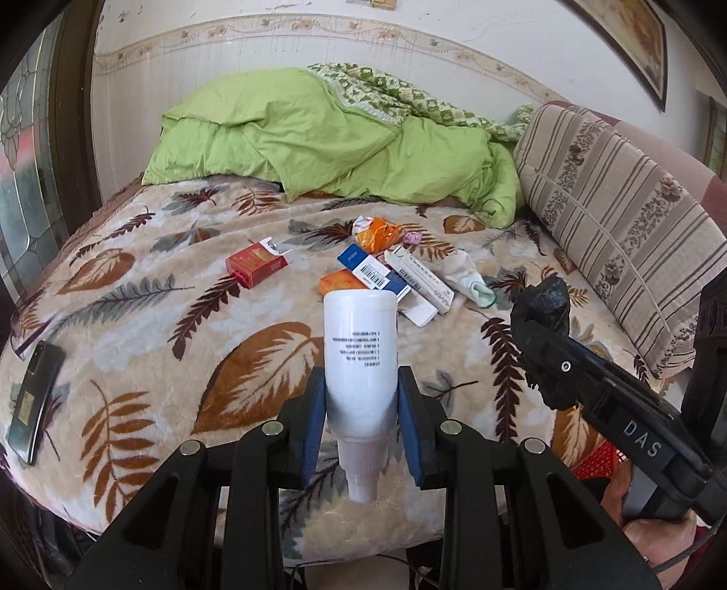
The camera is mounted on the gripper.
In camera coordinates, the red carton near (257, 266) has a depth of 35.8 centimeters.
Along the camera's viewing axis, the white bottle near (360, 359) is 10.0 centimeters out.
The depth of the orange wrapper near (380, 234) is 44.3 centimeters.
In camera coordinates, the blanket near (136, 336) has a depth of 24.6 centimeters.
Of the surface at (399, 121) and the surface at (502, 464), the one sitting further away is the surface at (399, 121).
